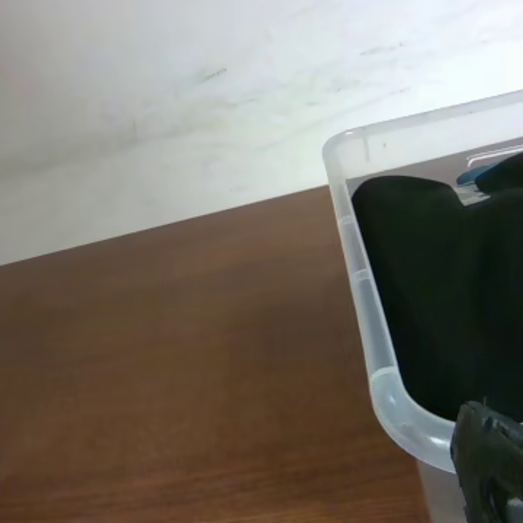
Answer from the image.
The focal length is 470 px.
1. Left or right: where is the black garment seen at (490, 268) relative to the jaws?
right
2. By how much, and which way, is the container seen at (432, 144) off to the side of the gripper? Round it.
15 cm to the right
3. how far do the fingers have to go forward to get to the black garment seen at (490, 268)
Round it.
9 cm
